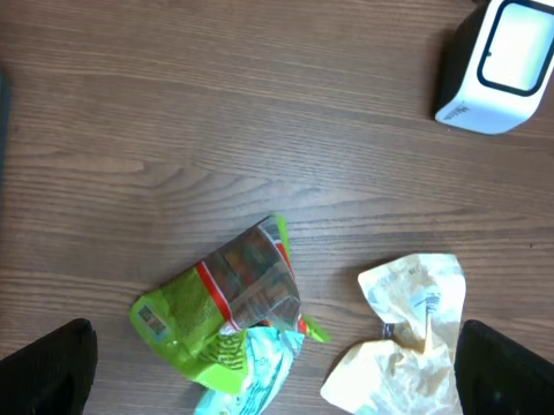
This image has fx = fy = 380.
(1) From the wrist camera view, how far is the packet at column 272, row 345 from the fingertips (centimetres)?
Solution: 26.3
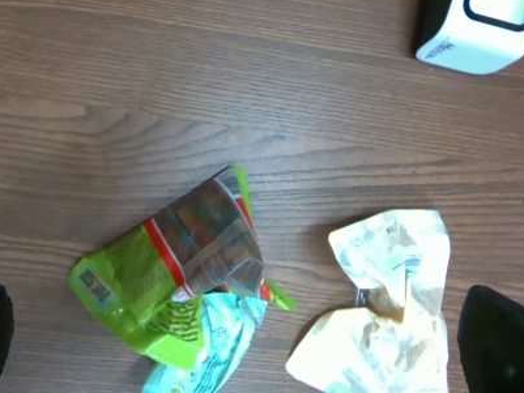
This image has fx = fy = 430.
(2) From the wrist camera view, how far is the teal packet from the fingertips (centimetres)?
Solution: 26.3
